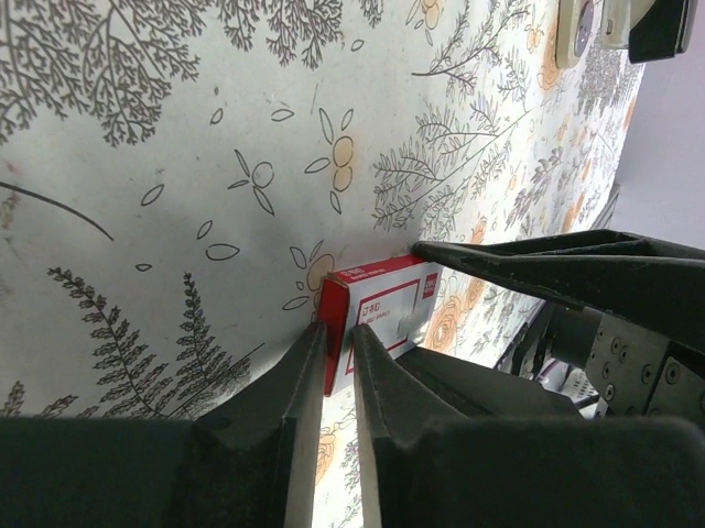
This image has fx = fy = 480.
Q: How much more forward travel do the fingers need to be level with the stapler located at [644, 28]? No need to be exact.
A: Approx. 16 cm.
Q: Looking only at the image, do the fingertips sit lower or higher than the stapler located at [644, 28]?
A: In the image, the fingertips appear lower than the stapler located at [644, 28].
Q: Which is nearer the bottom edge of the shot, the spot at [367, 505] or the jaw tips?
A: The spot at [367, 505] is closer to the bottom edge than the jaw tips.
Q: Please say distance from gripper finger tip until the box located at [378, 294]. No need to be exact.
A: 2 cm away.
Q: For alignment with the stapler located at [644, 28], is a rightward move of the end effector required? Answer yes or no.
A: Yes
